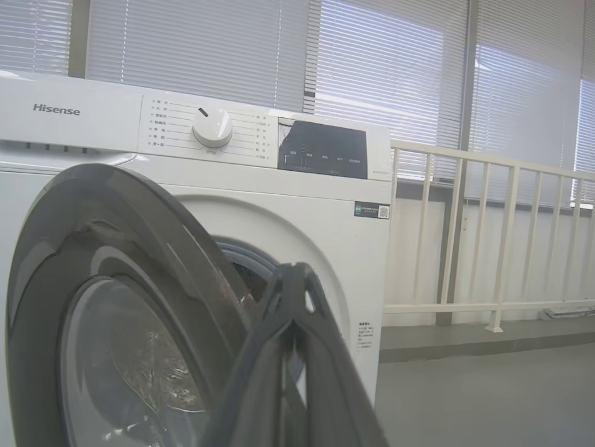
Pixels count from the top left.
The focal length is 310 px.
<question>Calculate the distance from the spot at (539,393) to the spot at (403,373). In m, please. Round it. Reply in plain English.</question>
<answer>Approximately 0.5 metres.</answer>
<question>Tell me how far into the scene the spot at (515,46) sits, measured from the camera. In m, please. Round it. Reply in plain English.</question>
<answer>Looks like 1.4 metres.</answer>
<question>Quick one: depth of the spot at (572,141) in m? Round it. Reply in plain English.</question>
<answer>The camera is 1.5 metres from the spot at (572,141).</answer>
